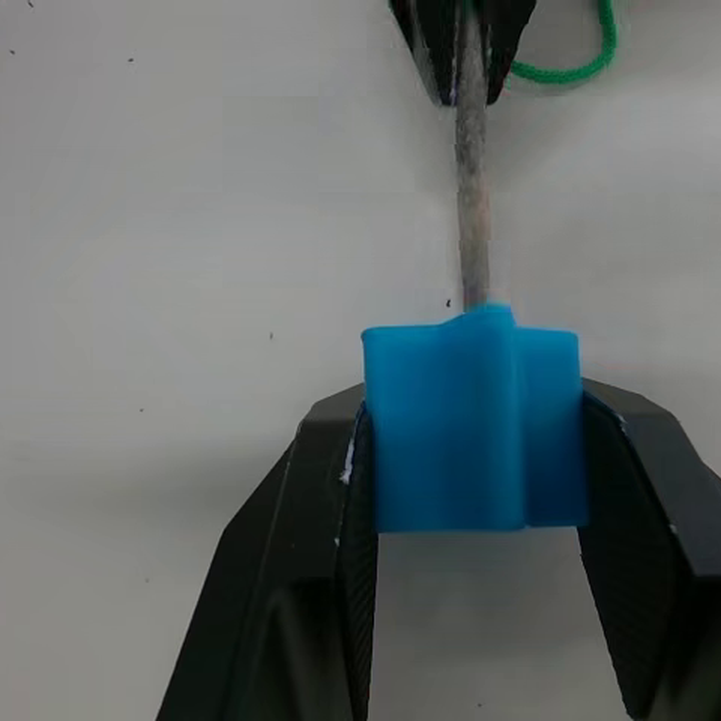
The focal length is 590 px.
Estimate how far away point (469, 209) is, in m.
0.104
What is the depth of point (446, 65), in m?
0.099
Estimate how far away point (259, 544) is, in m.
0.062
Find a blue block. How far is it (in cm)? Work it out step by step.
Pixel: (472, 397)
Edge pixels: (468, 312), (481, 530)
Apparent size = √((481 - 468)² + (530 - 312)²) = 218 px
True size ≈ 2.9 cm
Depth = focal length × true size / apparent size = 590 × 2.9 / 218 = 7.8 cm
